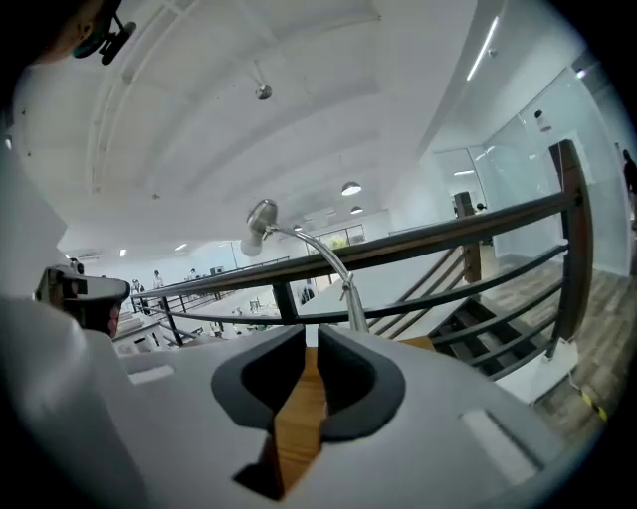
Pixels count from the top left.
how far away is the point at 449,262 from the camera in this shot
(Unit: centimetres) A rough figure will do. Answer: 154 cm
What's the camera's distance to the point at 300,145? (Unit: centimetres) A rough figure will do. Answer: 323 cm
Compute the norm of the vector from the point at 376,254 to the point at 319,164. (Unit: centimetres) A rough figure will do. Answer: 453 cm
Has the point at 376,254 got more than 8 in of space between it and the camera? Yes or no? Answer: yes
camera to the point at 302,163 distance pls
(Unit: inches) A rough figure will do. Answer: 155 in
